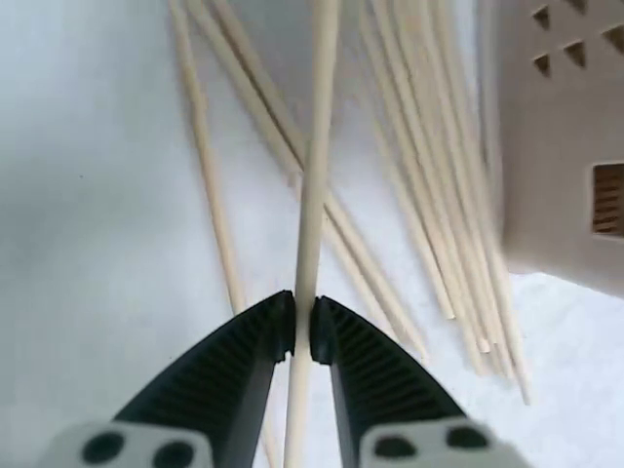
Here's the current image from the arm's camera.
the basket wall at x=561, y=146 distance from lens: 0.163 metres
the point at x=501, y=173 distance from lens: 0.199 metres
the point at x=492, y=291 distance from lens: 0.208 metres
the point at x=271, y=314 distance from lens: 0.120 metres
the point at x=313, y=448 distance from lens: 0.202 metres
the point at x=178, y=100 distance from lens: 0.170 metres
